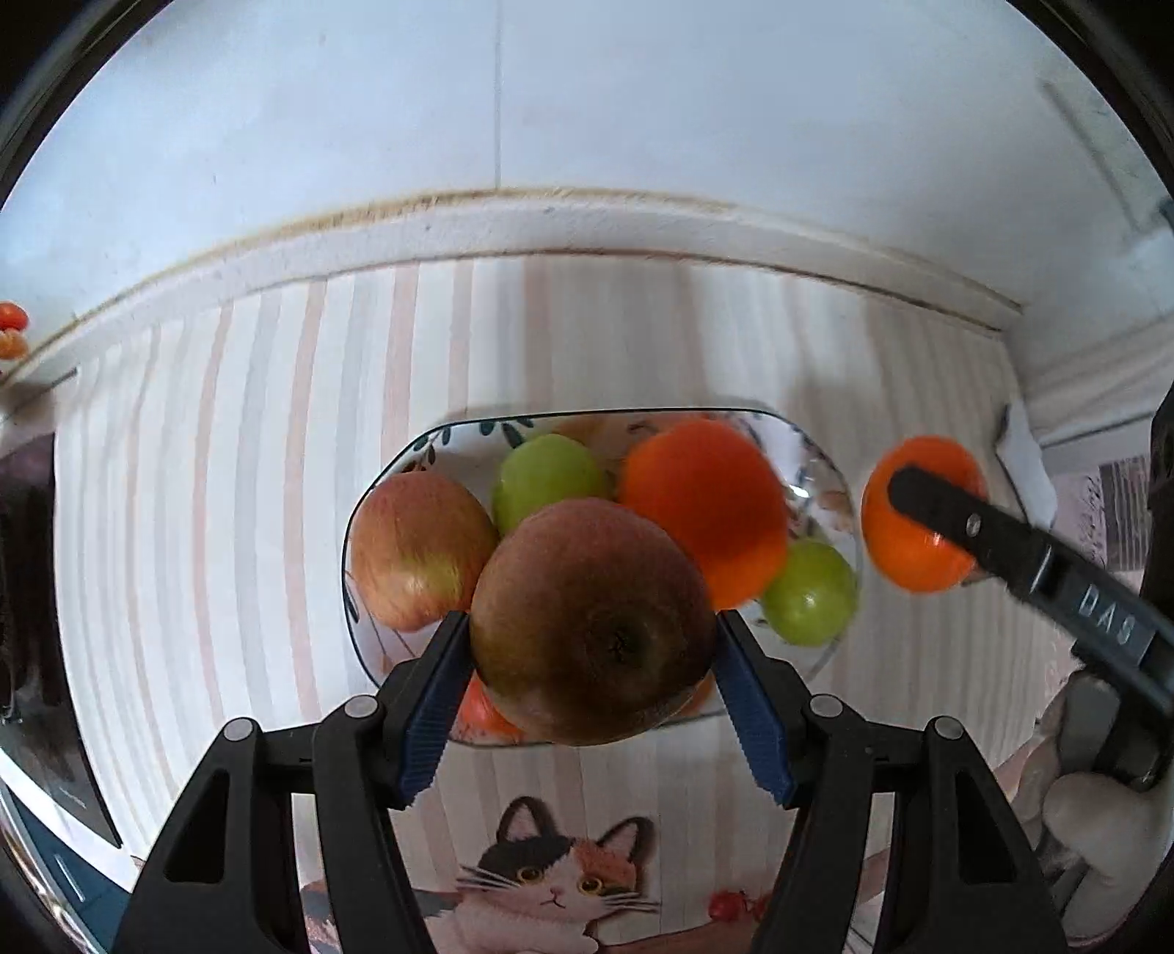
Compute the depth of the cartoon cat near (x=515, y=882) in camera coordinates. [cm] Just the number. 20.0
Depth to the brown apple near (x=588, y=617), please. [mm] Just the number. 88
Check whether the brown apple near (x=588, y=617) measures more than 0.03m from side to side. yep
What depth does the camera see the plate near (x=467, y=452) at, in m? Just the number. 0.211
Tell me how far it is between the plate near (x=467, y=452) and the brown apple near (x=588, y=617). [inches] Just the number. 5.7
